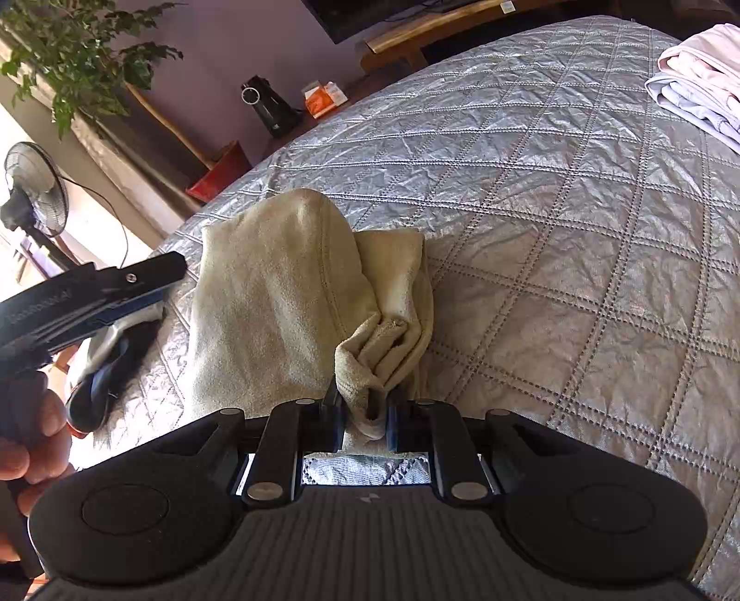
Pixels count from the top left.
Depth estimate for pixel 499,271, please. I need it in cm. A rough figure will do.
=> ~19 cm
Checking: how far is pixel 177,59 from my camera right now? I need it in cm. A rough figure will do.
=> ~99 cm
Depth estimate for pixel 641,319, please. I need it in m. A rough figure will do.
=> ~0.13 m
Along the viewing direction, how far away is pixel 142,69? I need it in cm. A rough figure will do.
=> ~66 cm
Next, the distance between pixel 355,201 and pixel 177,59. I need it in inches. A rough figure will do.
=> ~55 in
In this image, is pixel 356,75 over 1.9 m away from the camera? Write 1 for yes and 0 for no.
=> 0
